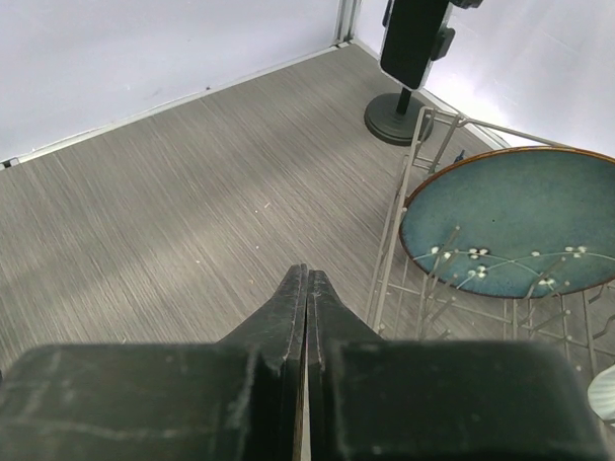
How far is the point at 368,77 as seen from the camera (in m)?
0.71

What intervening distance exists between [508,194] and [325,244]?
0.23 m

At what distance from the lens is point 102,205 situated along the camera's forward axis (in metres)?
0.51

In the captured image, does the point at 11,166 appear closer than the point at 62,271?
No

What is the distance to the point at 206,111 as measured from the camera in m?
0.63

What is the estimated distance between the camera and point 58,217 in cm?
49.5

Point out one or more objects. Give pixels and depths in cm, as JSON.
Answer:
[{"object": "teal plate", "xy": [515, 231], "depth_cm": 38.2}, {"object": "phone", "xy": [413, 32], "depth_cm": 47.6}]

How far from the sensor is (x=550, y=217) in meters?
0.35

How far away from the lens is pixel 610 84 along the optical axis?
1.648 feet

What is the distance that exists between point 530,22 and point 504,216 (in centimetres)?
35.4

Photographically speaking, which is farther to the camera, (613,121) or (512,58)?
(512,58)

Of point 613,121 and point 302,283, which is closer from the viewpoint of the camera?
point 302,283

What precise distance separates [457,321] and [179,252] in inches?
13.31

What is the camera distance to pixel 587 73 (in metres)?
0.52

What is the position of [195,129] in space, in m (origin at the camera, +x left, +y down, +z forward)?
(0.170, -0.153, 0.602)

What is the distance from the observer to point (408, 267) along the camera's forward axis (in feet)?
1.63

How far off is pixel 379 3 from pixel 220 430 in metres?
0.85

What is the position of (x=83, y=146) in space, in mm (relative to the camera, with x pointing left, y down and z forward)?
(318, -120, 565)
